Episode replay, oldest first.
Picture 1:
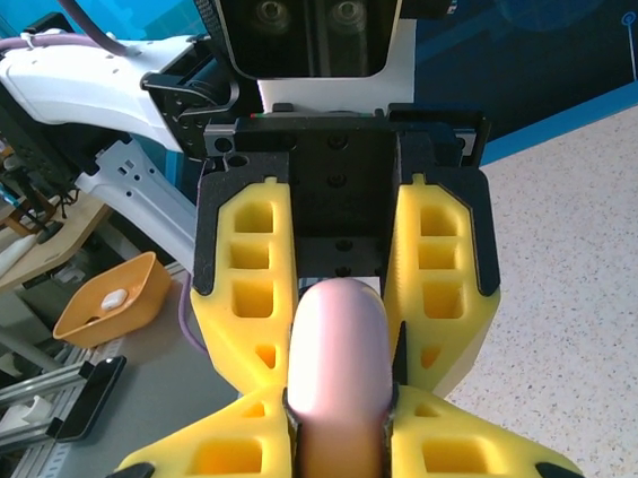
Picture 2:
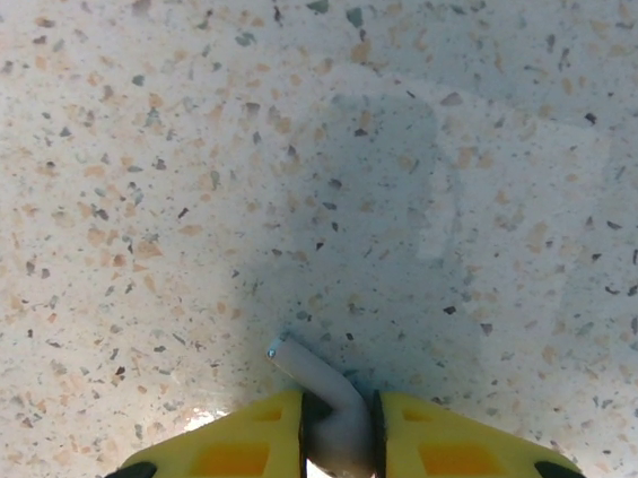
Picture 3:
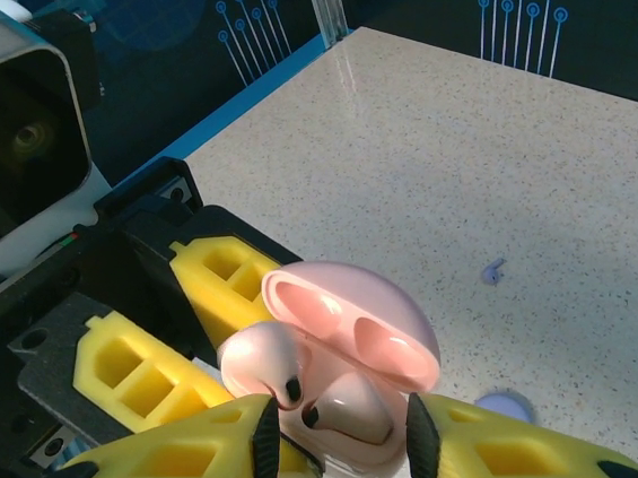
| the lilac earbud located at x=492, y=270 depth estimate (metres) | 0.440 |
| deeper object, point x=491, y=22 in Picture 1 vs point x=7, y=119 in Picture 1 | point x=491, y=22 in Picture 1 |
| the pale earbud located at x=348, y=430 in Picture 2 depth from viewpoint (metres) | 0.086 |
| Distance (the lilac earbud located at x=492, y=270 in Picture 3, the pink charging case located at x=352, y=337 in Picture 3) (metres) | 0.378 |
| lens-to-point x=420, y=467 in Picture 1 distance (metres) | 0.060 |
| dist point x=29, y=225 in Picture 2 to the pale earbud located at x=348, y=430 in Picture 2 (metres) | 0.076 |
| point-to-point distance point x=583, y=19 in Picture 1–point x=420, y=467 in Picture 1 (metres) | 0.748 |
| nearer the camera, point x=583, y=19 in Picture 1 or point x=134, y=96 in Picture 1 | point x=134, y=96 in Picture 1 |
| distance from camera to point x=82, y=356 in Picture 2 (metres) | 0.096 |
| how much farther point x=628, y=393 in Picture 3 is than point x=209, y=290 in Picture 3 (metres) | 0.220 |
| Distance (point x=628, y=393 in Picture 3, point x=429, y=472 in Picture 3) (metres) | 0.368 |
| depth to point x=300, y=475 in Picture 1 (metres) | 0.076 |
